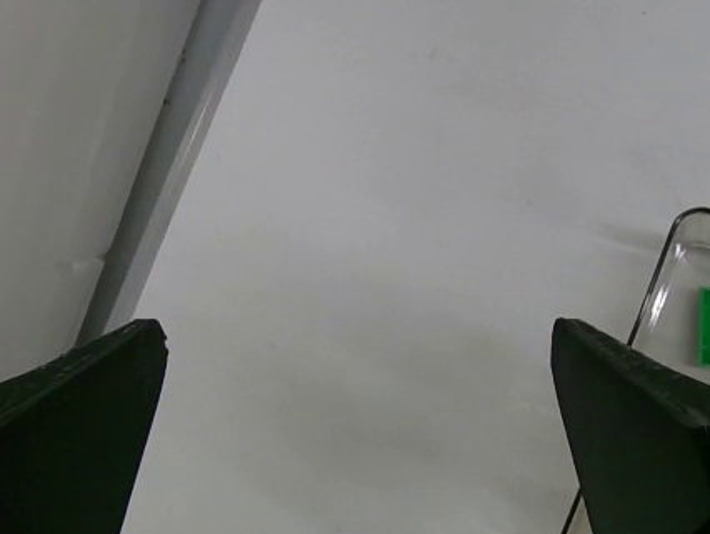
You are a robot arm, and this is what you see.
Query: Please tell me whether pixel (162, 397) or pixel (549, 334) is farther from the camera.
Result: Pixel (162, 397) is the more distant one.
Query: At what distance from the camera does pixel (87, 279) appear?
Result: The depth is 496 mm.
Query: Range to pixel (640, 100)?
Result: Looks like 285 mm.
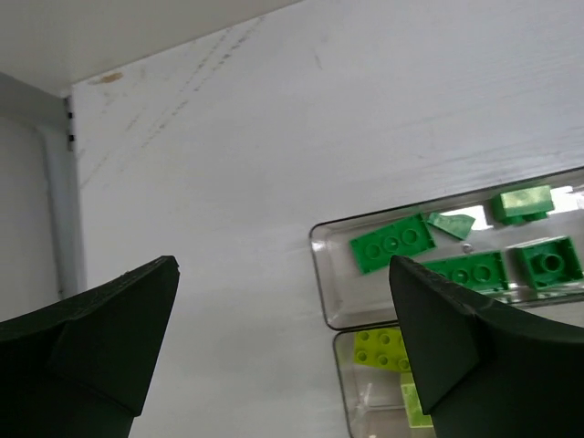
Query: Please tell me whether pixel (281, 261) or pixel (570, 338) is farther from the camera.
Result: Pixel (281, 261) is the more distant one.
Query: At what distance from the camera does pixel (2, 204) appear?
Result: The depth is 424 mm.
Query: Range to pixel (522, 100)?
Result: Looks like 280 mm.
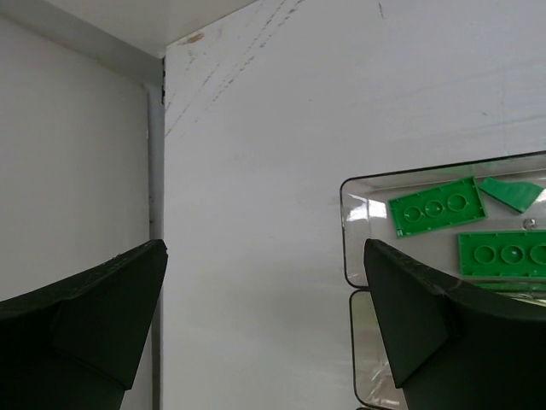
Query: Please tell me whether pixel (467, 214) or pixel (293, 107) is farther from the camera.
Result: Pixel (293, 107) is the more distant one.
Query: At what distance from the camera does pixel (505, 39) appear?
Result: The depth is 238 mm.
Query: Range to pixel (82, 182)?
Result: Looks like 453 mm.
